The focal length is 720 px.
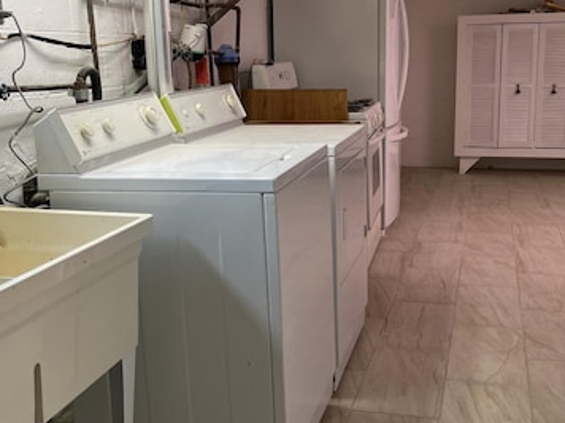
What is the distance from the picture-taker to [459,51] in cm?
687

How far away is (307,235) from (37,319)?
3.25 feet

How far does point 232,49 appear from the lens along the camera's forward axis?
3.78 metres

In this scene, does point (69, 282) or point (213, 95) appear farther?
point (213, 95)

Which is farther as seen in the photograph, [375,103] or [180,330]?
[375,103]

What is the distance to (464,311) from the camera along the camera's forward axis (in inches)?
137

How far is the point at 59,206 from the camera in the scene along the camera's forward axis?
2039 millimetres

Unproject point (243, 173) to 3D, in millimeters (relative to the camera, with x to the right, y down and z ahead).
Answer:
(-104, -103, 1925)

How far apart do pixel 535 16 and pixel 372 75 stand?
2870 mm

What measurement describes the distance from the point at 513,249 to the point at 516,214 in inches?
40.0

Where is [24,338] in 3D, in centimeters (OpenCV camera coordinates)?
(-47, 23, 133)

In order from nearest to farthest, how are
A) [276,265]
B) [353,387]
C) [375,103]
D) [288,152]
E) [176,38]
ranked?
1. [276,265]
2. [288,152]
3. [353,387]
4. [176,38]
5. [375,103]

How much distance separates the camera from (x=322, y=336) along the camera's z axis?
2.44 m

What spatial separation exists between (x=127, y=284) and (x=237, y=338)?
38 centimetres

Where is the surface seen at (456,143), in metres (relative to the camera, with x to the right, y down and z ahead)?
(1.72, -0.68, 7.07)

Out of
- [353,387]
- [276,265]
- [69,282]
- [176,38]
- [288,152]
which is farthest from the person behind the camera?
[176,38]

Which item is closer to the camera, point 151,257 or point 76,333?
point 76,333

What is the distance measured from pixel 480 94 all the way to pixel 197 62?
415 cm

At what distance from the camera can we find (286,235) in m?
1.95

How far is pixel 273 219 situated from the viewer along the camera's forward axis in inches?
73.1

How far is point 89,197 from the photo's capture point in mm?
1992

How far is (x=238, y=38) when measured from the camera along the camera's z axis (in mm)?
4147

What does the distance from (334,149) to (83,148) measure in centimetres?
85
